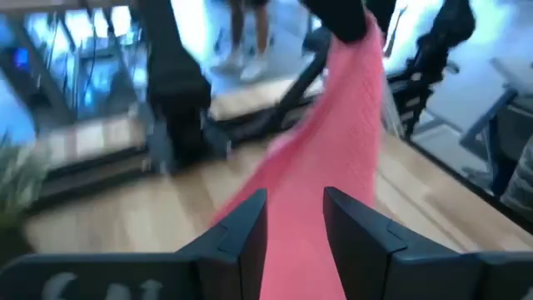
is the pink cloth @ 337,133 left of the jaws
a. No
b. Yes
a
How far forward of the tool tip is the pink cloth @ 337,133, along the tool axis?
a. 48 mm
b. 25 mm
a
